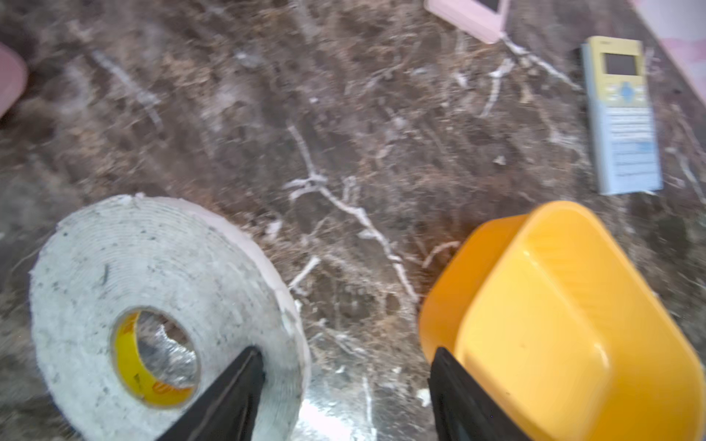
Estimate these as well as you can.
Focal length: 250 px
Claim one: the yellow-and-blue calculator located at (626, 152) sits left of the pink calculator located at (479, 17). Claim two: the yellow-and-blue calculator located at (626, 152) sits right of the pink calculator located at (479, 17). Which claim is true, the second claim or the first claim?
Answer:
the second claim
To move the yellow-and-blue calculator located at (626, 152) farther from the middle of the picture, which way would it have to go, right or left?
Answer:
right
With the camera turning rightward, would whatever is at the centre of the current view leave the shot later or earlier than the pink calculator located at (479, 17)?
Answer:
earlier
